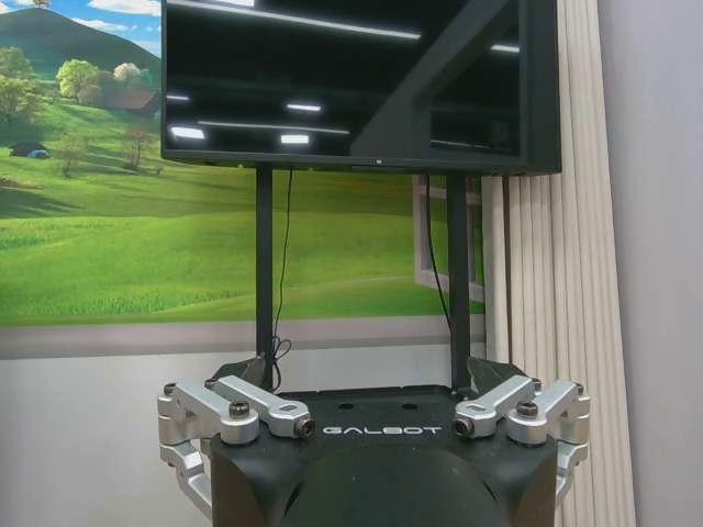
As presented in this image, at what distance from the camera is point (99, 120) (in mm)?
1139

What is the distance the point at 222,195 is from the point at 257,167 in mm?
206

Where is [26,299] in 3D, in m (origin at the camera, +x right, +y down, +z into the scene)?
(-0.820, 0.082, 1.098)

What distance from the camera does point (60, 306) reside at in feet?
3.64

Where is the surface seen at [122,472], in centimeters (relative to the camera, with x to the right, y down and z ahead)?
(-58.3, 53.8, 111.6)

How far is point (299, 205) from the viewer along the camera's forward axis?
1.20 m

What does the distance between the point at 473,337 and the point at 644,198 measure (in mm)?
581

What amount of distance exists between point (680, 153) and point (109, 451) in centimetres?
161.3

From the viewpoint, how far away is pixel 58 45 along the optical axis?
3.716 ft

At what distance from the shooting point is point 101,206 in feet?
3.71

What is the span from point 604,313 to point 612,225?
243 mm

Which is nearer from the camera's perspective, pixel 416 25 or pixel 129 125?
pixel 416 25

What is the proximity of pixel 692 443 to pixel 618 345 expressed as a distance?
0.27 m

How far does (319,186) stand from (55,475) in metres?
1.02

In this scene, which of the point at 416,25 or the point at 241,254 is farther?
the point at 241,254

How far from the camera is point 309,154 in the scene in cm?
96.1

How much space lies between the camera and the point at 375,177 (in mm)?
1219

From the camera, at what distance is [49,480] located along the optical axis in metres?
1.09

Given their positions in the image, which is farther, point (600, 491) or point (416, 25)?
point (600, 491)

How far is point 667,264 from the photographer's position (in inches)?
41.64

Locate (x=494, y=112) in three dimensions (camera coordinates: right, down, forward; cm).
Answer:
(36.4, -37.8, 104.2)
